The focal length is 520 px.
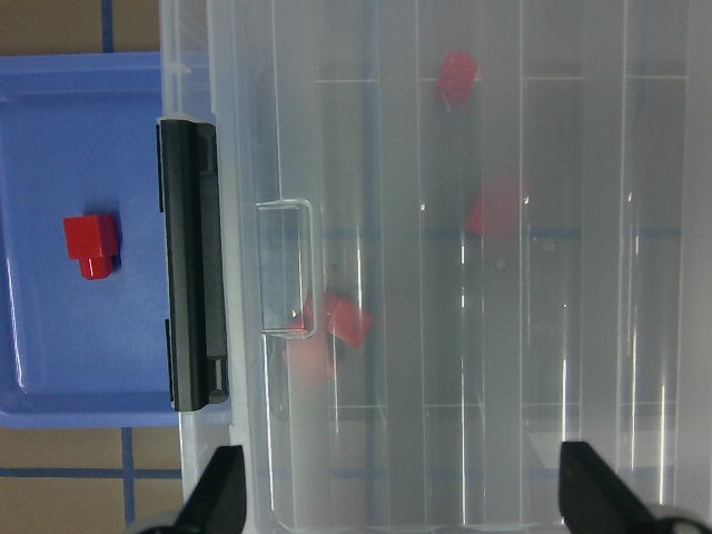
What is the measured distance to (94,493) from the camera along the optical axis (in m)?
0.502

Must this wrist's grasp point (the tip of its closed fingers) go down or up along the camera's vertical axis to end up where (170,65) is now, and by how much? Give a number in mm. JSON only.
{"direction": "up", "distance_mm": 173}

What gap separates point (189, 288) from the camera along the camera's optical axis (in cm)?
30.3

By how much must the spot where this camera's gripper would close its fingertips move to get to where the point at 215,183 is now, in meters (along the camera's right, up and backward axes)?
(-0.097, 0.108, -0.145)

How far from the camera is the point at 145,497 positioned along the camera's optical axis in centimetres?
50.3

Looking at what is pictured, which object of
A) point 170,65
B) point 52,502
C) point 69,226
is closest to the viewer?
point 170,65

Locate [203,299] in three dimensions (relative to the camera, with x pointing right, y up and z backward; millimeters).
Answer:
(-93, -18, -309)

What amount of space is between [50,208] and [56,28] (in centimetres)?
15.9

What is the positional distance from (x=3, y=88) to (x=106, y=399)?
11.52 inches

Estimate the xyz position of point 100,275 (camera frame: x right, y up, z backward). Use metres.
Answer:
(-0.229, -0.006, -0.458)

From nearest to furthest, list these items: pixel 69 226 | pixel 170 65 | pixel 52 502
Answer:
1. pixel 170 65
2. pixel 69 226
3. pixel 52 502

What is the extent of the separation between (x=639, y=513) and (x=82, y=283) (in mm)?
486

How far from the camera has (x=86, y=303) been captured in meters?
0.480

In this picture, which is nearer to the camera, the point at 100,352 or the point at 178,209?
the point at 178,209

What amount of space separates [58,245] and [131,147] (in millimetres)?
114

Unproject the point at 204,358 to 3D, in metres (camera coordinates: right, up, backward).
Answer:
(-0.094, -0.054, -0.312)

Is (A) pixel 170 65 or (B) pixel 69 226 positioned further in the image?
(B) pixel 69 226

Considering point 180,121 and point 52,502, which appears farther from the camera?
point 52,502

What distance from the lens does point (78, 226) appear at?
17.37 inches

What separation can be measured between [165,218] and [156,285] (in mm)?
198

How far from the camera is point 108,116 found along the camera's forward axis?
0.461m

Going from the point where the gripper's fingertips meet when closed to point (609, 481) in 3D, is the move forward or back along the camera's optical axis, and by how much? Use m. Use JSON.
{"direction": "back", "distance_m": 0.037}

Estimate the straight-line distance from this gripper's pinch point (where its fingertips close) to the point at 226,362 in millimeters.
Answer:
184

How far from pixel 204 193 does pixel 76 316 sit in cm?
26.4

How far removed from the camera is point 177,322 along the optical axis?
305 millimetres

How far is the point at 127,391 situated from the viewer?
0.489 m

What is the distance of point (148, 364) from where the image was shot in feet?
1.592
